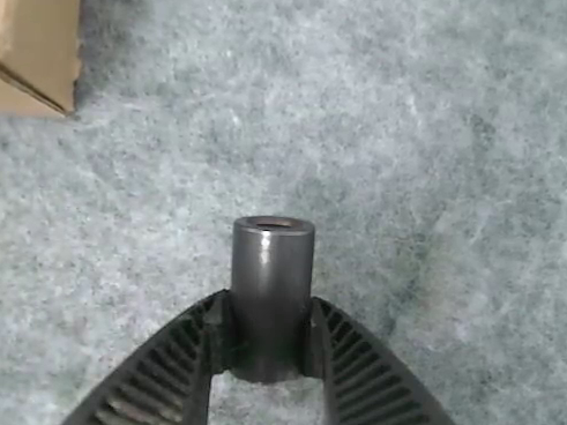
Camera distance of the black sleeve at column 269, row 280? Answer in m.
Maybe 0.113 m.

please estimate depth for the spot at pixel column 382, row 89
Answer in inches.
Depth: 5.7 in.

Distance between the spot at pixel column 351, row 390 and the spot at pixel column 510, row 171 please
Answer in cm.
Somewhere around 8.3 cm.

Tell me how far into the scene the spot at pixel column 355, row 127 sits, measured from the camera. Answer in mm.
It's about 144 mm away.

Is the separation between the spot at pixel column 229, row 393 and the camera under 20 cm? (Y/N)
Y

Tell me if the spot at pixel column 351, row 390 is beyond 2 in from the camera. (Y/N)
Y

